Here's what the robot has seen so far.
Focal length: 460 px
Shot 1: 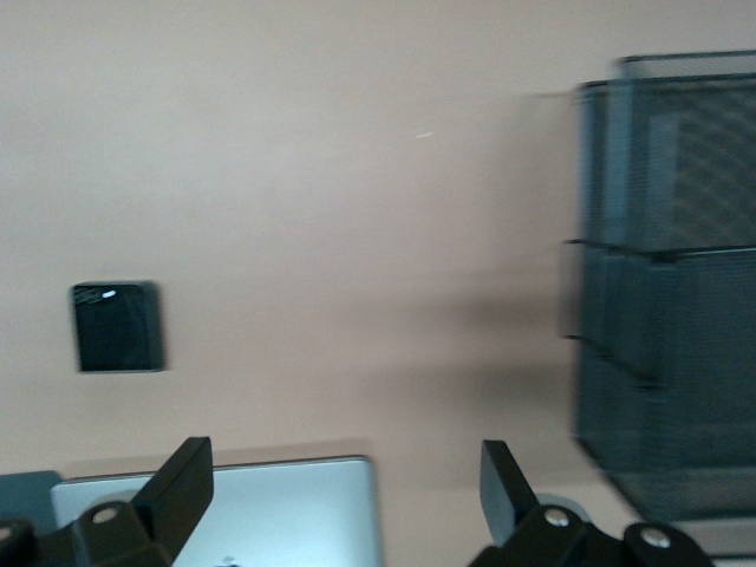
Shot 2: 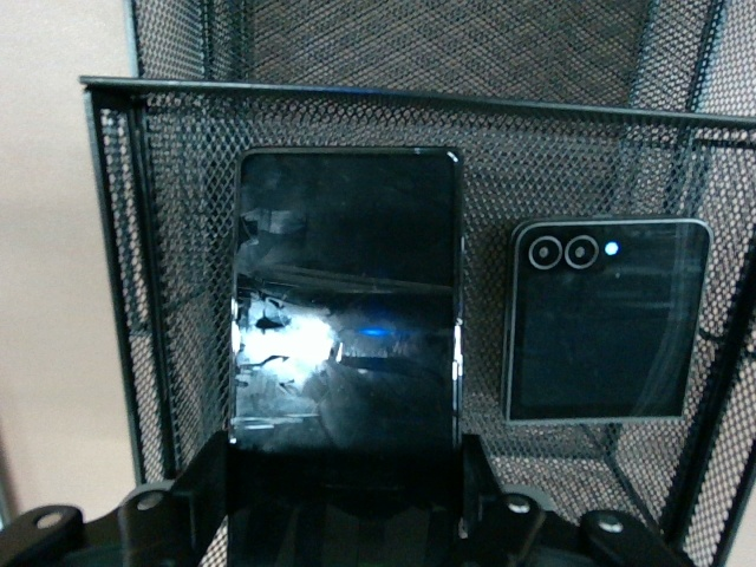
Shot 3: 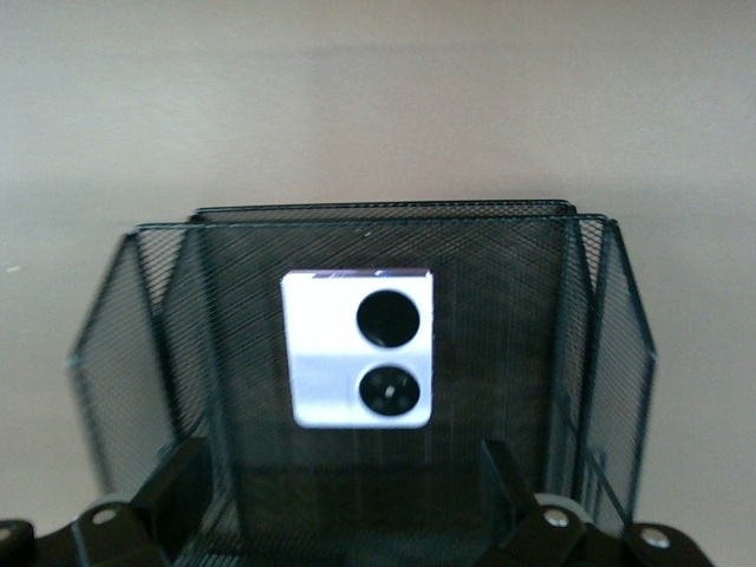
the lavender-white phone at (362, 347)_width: 7 centimetres.
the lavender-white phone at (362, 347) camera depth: 23 centimetres.
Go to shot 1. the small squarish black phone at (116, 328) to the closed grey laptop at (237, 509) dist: 21 centimetres.
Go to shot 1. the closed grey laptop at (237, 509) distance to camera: 44 centimetres.
